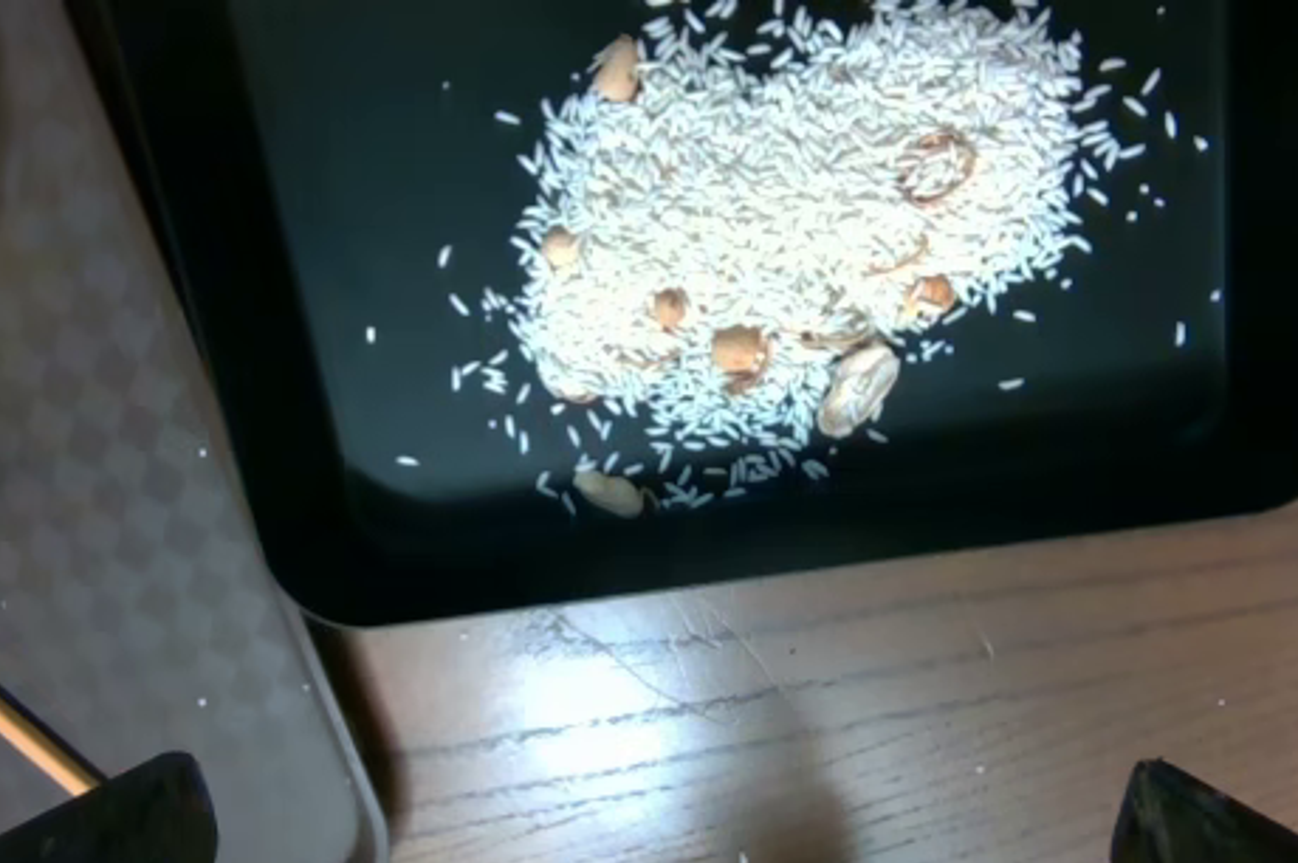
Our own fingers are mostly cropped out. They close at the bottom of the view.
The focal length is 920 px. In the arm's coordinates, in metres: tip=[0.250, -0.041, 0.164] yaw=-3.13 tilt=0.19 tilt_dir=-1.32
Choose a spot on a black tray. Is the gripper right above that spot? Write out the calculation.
Black tray: at (325, 164)
Where the gripper would land: (683, 480)
Offset right in the picture ≈ -0.098 m
Offset up in the picture ≈ 0.085 m
Picture right, in the arm's axes = (cos(yaw), sin(yaw)) = (cos(-3.13), sin(-3.13)) = (-1.000, -0.012)
Picture up, in the arm's axes = (-sin(yaw), cos(yaw)) = (0.012, -1.000)
Move = offset right * picture right + offset up * picture up = -0.098 * (-1.000, -0.012) + 0.085 * (0.012, -1.000) = (0.099, -0.084) m
Goal = tip + move = (0.250, -0.041) + (0.099, -0.084) = (0.349, -0.125) m
Distance to move = sqrt(0.099^2 + (-0.084)^2) = 0.130 m
Lined up (within 0.02 m)? 0.130 >= 0.02, so no
